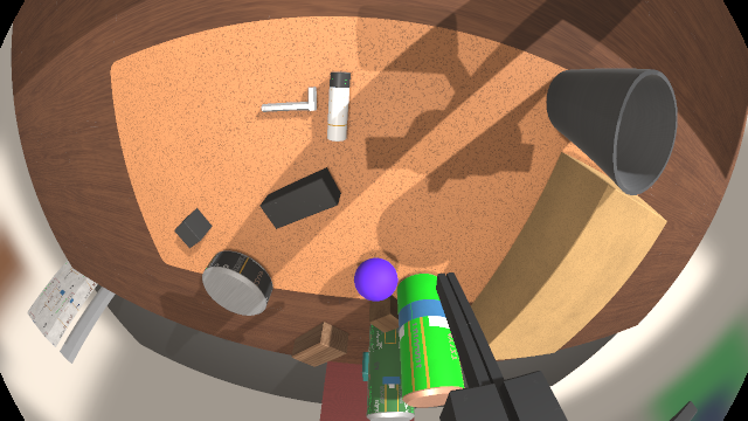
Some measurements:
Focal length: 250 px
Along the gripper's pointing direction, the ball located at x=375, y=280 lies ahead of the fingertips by 3.3in.
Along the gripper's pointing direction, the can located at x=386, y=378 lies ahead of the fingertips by 2.3in.
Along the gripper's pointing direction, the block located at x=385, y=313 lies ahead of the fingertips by 4.2in.
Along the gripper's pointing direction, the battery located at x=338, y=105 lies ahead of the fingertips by 2.8in.
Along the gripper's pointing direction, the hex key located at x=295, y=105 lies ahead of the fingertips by 3.2in.
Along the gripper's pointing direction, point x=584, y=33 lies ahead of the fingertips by 2.4in.
